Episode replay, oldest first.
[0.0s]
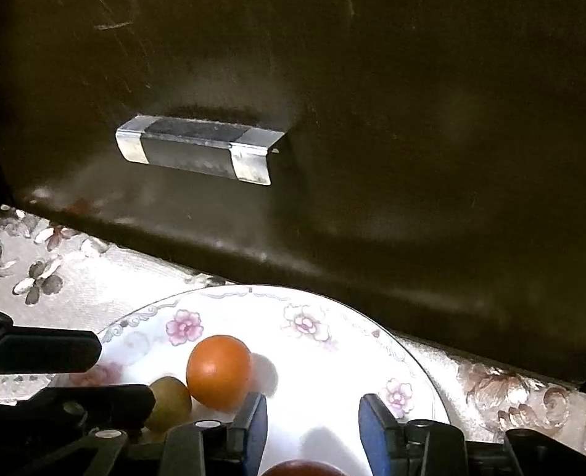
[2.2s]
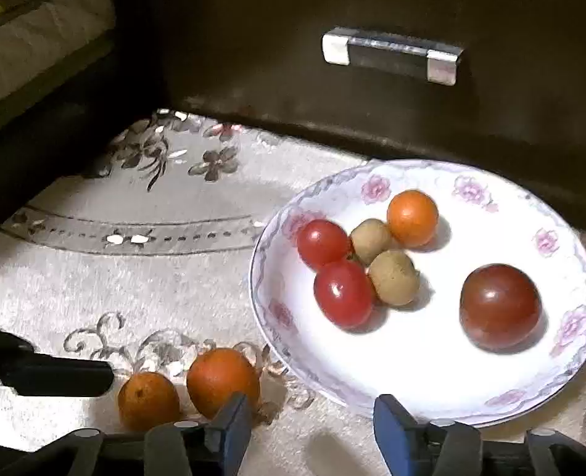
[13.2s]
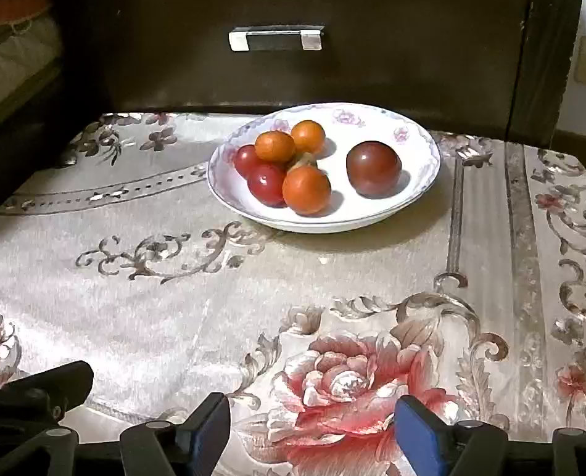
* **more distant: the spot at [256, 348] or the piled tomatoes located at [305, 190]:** piled tomatoes located at [305, 190]
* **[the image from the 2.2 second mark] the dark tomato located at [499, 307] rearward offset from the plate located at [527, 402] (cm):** 3.0
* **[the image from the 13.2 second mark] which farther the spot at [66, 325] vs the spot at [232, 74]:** spot at [232, 74]
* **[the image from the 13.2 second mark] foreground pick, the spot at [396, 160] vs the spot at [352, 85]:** spot at [396, 160]
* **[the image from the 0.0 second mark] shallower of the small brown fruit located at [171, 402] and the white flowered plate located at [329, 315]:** small brown fruit
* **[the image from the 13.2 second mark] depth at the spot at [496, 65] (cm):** 36.1
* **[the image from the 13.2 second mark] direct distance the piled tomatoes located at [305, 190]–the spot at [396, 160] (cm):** 7.2
